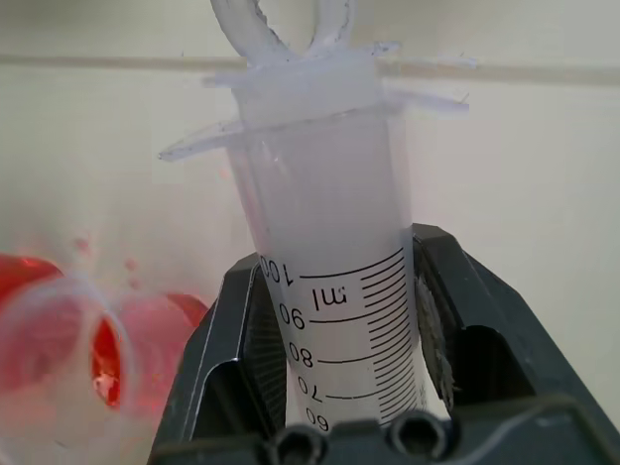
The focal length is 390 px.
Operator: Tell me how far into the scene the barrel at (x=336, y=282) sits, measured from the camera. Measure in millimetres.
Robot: approximately 71 mm
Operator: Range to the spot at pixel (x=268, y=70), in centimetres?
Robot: approximately 6.5 cm
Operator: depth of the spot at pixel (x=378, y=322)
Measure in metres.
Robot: approximately 0.076 m
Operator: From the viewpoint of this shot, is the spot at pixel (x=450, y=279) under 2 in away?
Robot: no
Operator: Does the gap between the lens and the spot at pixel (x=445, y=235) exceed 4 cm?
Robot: yes
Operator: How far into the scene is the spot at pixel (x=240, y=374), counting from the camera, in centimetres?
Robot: approximately 6.0 cm
